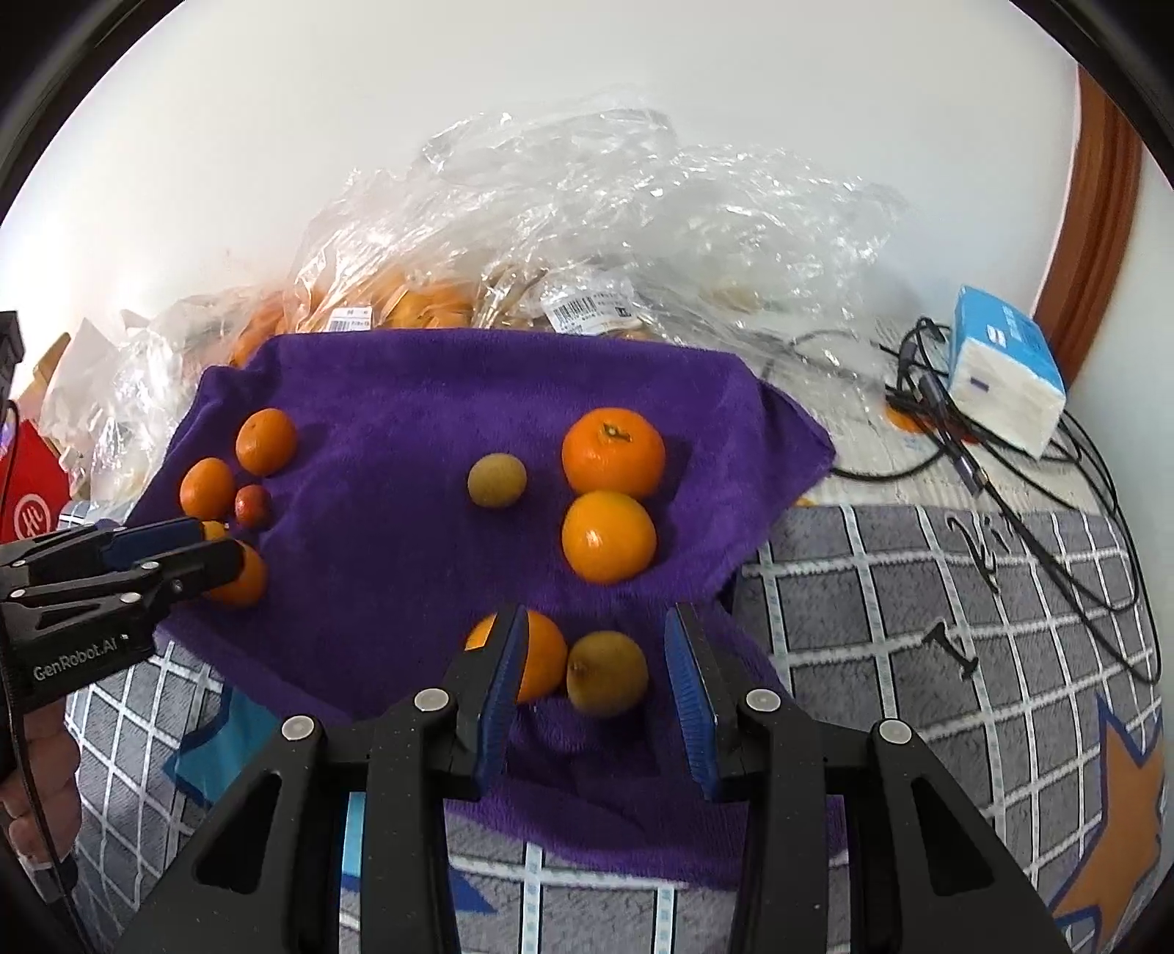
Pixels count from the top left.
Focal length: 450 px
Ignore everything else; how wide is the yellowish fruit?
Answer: ~0.025m.
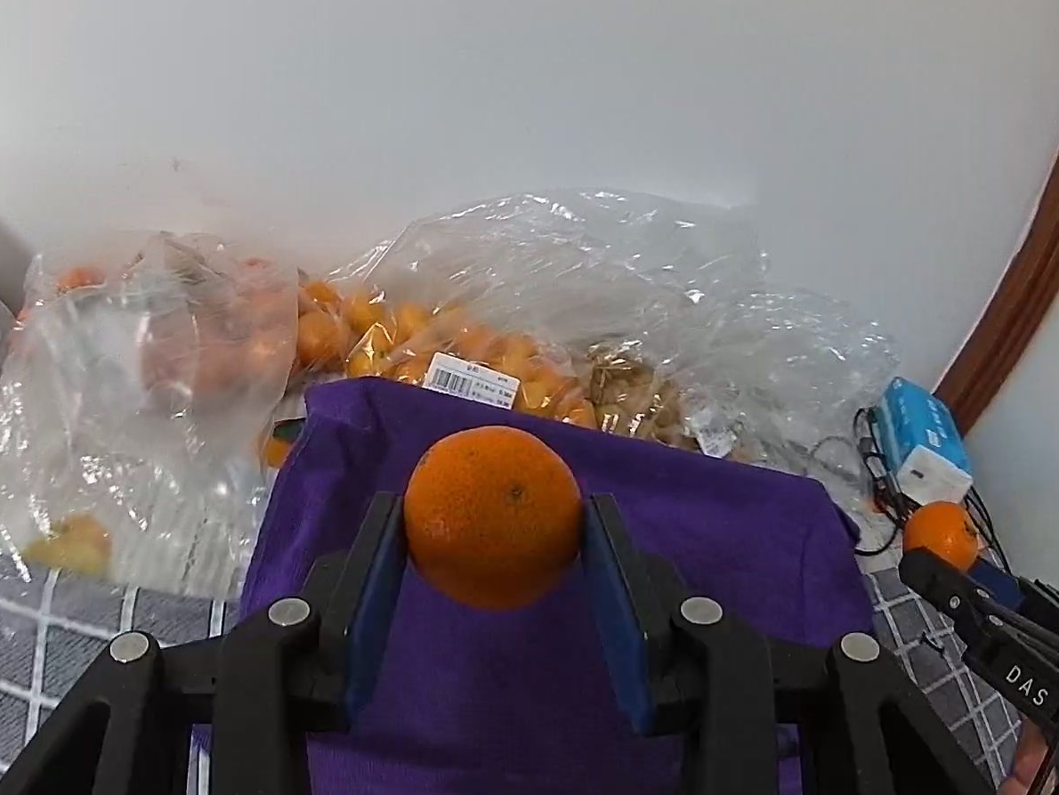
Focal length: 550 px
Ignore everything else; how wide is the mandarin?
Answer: ~0.037m.
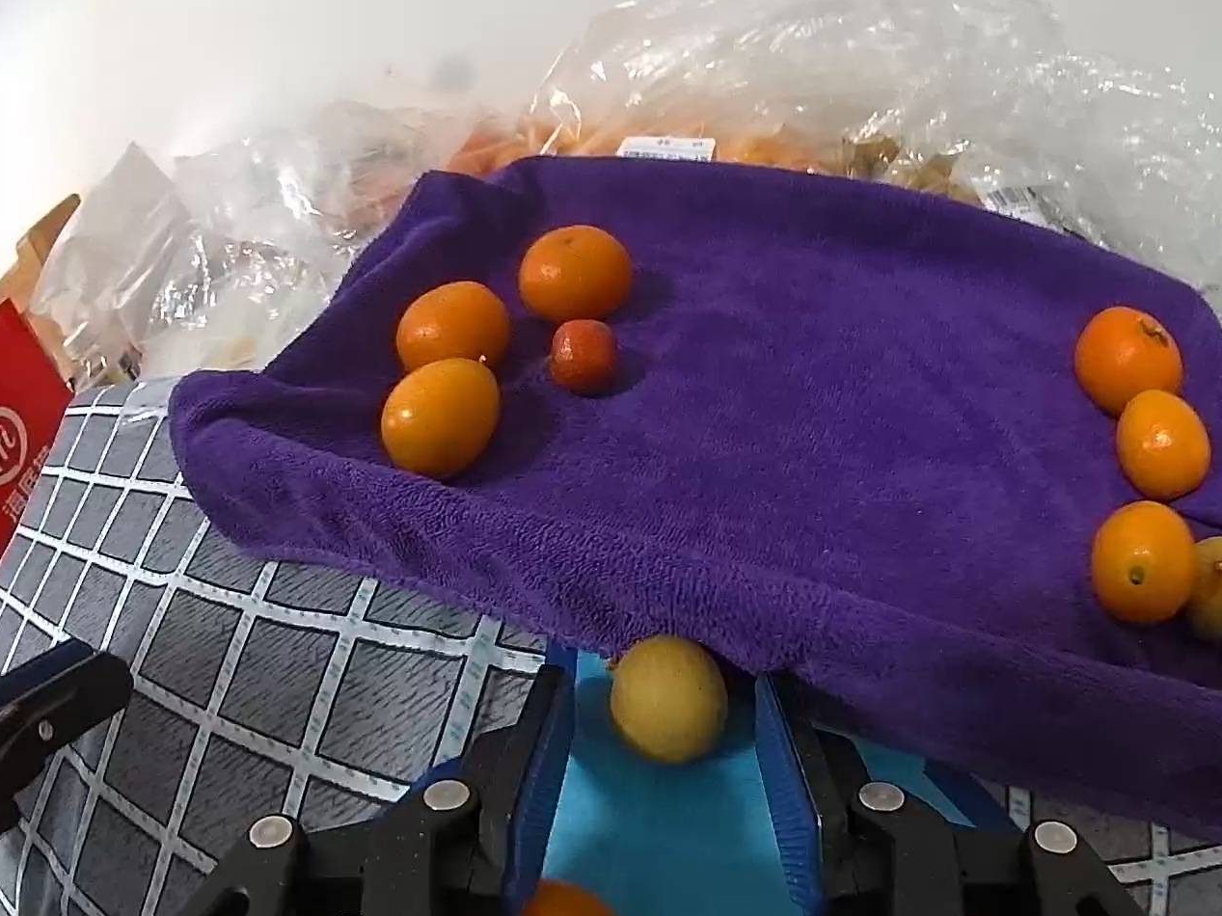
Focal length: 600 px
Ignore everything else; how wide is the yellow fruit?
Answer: ~0.023m.
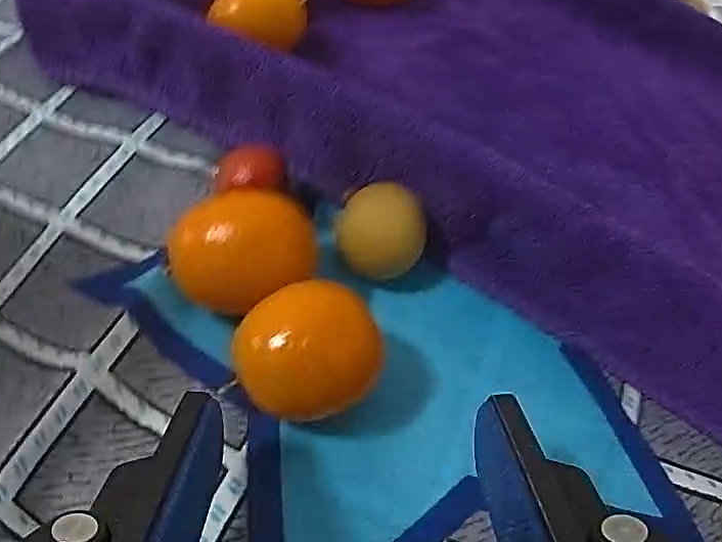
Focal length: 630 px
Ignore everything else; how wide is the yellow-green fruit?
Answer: ~0.026m.
